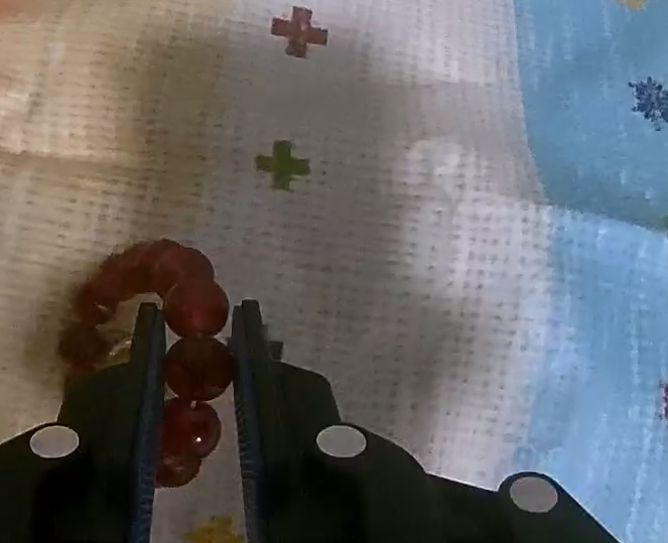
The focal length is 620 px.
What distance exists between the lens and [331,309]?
0.179m

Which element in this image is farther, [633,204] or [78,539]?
[633,204]

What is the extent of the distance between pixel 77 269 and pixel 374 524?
135 millimetres

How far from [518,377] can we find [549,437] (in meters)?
0.021

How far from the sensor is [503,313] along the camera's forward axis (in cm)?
17.9

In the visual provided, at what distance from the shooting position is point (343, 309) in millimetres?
179

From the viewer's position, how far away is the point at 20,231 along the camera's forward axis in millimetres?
174

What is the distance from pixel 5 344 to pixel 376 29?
0.537 ft

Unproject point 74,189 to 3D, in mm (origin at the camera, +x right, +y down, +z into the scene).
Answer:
(-81, -24, 180)

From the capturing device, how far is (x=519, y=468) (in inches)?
6.68

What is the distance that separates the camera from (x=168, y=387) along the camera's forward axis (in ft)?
0.386

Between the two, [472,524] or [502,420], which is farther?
[502,420]

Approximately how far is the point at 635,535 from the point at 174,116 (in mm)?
202

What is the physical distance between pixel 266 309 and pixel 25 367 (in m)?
0.072

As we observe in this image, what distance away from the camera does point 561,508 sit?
74mm

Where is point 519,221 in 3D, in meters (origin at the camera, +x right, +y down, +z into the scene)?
(0.056, -0.014, 0.182)

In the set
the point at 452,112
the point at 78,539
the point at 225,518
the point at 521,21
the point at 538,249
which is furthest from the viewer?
the point at 521,21

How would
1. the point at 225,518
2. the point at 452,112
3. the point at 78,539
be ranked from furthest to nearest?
1. the point at 452,112
2. the point at 225,518
3. the point at 78,539

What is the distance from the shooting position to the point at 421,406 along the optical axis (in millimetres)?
172

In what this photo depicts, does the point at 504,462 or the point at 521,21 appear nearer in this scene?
the point at 504,462

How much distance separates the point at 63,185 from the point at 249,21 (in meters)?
0.087

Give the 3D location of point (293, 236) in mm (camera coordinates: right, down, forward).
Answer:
(-12, -10, 183)

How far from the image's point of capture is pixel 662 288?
0.617 ft
